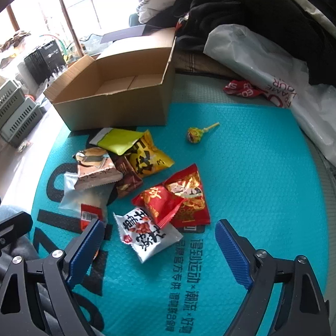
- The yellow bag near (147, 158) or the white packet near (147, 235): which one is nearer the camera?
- The white packet.
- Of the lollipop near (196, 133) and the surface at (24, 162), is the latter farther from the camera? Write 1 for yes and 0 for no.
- 1
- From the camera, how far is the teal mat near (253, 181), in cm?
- 21.9 cm.
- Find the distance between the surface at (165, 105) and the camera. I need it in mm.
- 270 mm.
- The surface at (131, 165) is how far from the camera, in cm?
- 21.5 cm.
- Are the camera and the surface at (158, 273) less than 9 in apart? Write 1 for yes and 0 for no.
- 1
